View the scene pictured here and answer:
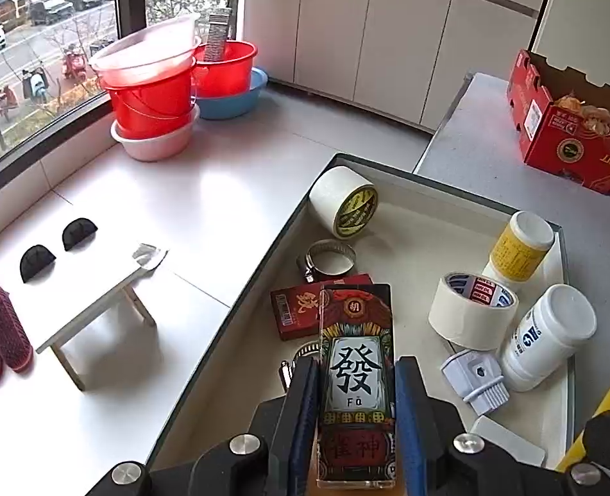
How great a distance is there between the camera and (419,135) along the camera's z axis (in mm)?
1474

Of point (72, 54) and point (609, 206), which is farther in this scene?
point (72, 54)

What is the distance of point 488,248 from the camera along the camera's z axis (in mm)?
304

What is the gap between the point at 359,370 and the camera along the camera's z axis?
0.380 feet

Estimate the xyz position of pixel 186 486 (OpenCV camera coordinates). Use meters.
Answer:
(-0.027, 0.050, 0.071)

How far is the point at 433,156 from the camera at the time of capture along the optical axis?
406 millimetres

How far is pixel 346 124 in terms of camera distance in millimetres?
1495

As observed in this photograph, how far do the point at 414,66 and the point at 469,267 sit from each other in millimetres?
1203

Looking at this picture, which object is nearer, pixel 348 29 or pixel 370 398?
pixel 370 398

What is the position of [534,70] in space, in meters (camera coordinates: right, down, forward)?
(0.300, -0.247, 0.428)

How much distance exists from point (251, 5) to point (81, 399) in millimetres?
1548

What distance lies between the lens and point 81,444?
64.7 cm

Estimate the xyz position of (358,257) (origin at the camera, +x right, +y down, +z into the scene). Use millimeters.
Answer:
(39, 7, 290)

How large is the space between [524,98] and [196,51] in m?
1.36

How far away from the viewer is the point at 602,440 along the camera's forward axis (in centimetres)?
8.9

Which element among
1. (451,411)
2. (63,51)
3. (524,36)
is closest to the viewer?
(451,411)

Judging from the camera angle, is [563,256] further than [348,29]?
No

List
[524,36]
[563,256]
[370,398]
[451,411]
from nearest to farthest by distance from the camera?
[451,411]
[370,398]
[563,256]
[524,36]

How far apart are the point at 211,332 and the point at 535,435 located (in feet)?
2.47

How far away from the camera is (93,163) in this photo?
1.30m

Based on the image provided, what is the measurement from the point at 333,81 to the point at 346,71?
79 millimetres

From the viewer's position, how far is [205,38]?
4.671 ft

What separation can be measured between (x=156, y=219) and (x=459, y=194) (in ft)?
3.21
